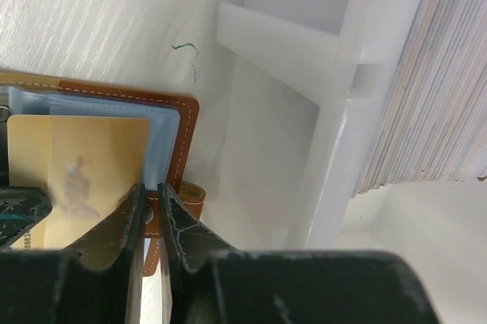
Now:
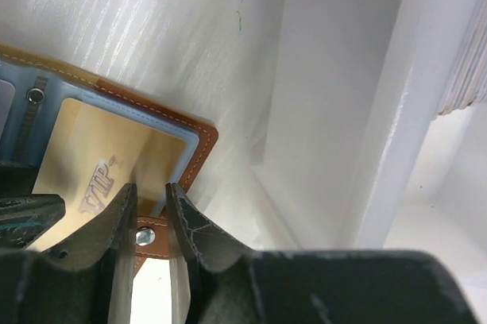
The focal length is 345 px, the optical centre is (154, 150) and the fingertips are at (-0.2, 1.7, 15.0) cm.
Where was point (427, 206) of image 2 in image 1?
[366, 234]
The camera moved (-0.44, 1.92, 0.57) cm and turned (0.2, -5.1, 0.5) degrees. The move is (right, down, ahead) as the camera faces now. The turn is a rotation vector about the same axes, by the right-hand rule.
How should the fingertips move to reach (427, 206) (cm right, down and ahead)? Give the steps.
In image 1: (366, 234)
Lens distortion: small
Without the rotation = (366, 234) rotated by (-0.2, 5.1, -0.5) degrees = (412, 238)
Shift in y = 238 − 206 = 32 px
Pixels from centre = 238 − 150 = 88 px
Depth = (focal length × move down − pixels from centre × move ahead) ÷ shift = (345 × 1.92 − 88 × 0.57) ÷ 32 = (662.4 − 50.16) ÷ 32 = 612.24 ÷ 32 = 19.1 cm
Right of the camera ≈ 15.4 cm
Down from the camera ≈ 3.1 cm
From the fingertips = (right, down, depth) − fingertips = (15.4, 3.1, 19.1) − (-0.2, 1.7, 15.0) = (15.6, 1.4, 4.1) cm
Between the fingers? no
